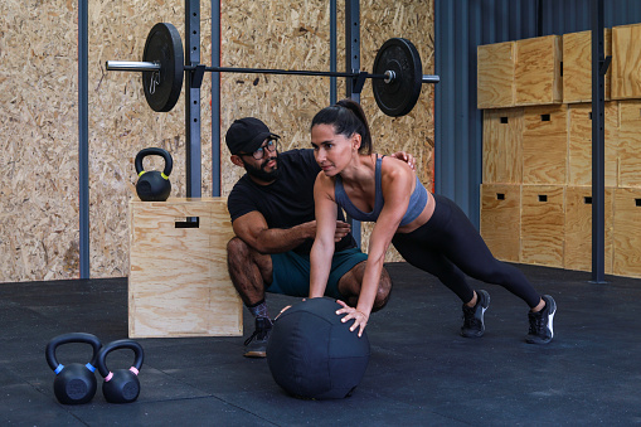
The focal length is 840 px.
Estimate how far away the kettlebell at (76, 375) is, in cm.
231.6
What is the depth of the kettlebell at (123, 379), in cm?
234.8
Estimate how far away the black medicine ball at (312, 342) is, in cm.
234.0
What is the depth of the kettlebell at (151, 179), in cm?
339.6
